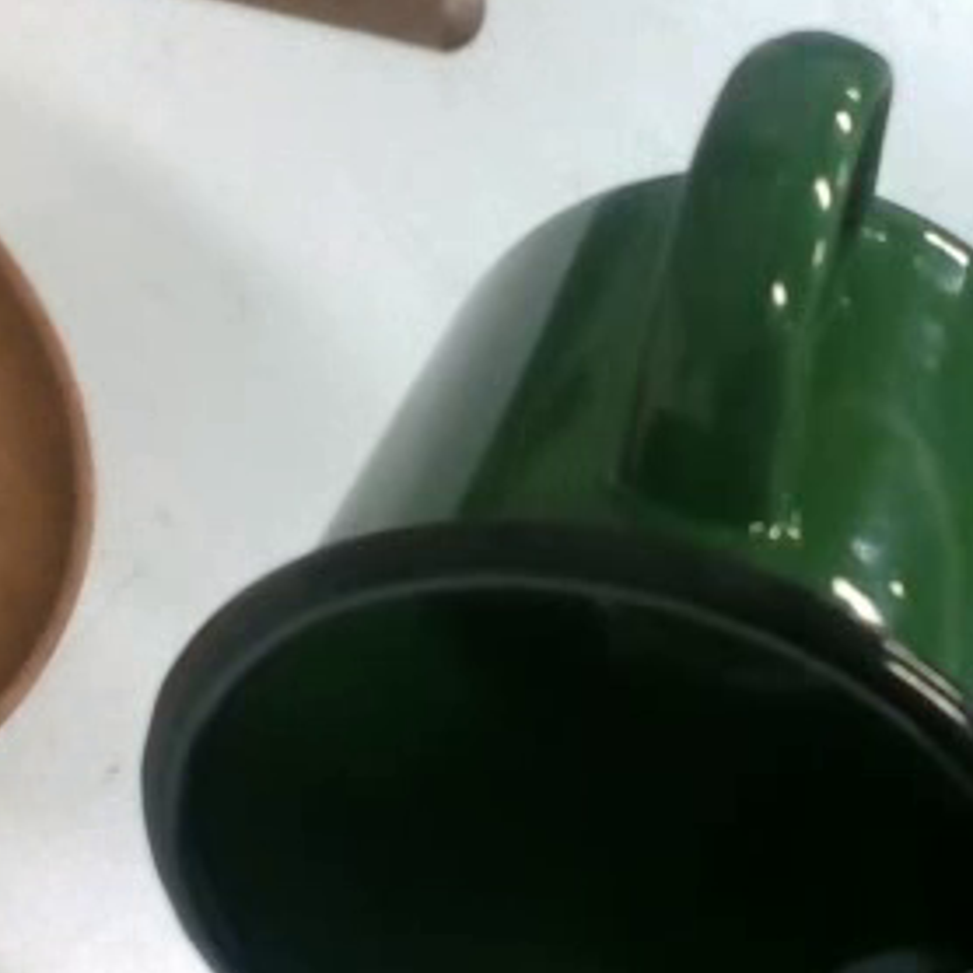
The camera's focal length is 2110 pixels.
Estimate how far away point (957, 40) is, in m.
0.611
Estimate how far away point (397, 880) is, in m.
0.204
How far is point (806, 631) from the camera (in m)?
0.146
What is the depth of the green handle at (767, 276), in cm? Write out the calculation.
True span ≈ 1.2 cm
Edge pixels: (669, 251), (825, 291)
Span in the image = √((825 - 669)² + (291 - 251)²) = 161 px
Depth = focal length · true span / span in the image = 2110 · 1.2 / 161 = 15.7 cm
